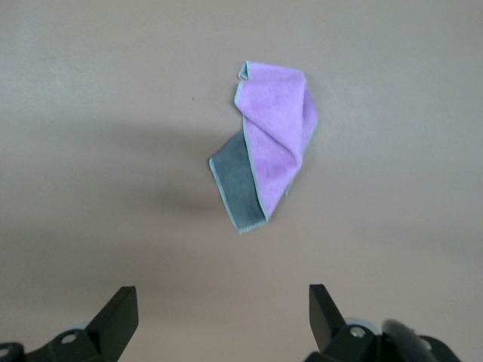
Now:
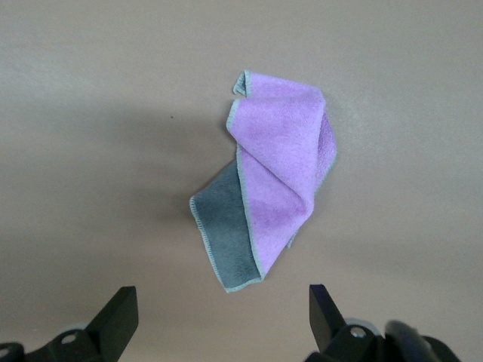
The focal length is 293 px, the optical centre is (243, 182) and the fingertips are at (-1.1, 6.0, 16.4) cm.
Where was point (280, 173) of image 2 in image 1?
[275, 134]
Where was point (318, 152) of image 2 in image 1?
[303, 118]
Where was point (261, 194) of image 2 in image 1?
[262, 153]
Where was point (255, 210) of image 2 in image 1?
[259, 166]
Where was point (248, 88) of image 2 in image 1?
[249, 74]
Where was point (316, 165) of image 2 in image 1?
[302, 127]
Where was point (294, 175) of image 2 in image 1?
[285, 134]
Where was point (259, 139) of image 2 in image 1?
[258, 109]
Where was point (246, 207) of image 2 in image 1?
[252, 164]
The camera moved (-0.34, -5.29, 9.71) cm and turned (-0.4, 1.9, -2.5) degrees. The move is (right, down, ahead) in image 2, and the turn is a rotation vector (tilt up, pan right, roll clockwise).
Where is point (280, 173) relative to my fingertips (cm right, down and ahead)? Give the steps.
Same point in image 1: (275, 134)
Lens distortion: small
With the camera's turn undone = (275, 134) rotated by (0.4, -1.9, 2.5) degrees = (267, 133)
Shift in y = 133 - 173 = -40 px
Pixels from centre = 133 - 182 = -49 px
Depth = (focal length * move down - pixels from centre * move ahead) / shift = (293 * (-5.29) - (-49) * 9.71) / (-40) = (-1549.97 - (-475.79)) / (-40) = -1074.18 / (-40) = 26.9 cm
Right of the camera = (x - centre x) * depth / focal length = (280 - 243) * 26.9 / 293 = 3.4 cm
Down from the camera = (y - centre y) * depth / focal length = (173 - 182) * 26.9 / 293 = -0.8 cm
From the fingertips = (right, down, depth) - fingertips = (3.4, -0.8, 26.9) - (-1.1, 6.0, 16.4) = (4.5, -6.8, 10.5) cm
If I closed now, would that point be between the fingertips? no
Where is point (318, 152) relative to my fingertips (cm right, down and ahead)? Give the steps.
Same point in image 1: (303, 118)
Lens distortion: small
With the camera's turn undone = (303, 118) rotated by (0.4, -1.9, 2.5) degrees = (296, 119)
Shift in y = 119 - 152 = -33 px
Pixels from centre = 119 - 182 = -63 px
Depth = (focal length * move down - pixels from centre * move ahead) / shift = (293 * (-5.29) - (-63) * 9.71) / (-33) = (-1549.97 - (-611.73)) / (-33) = -938.24 / (-33) = 28.4 cm
Right of the camera = (x - centre x) * depth / focal length = (318 - 243) * 28.4 / 293 = 7.3 cm
Down from the camera = (y - centre y) * depth / focal length = (152 - 182) * 28.4 / 293 = -2.9 cm
From the fingertips = (right, down, depth) - fingertips = (7.3, -2.9, 28.4) - (-1.1, 6.0, 16.4) = (8.4, -8.9, 12.0) cm
If I closed now, would that point be between the fingertips? no
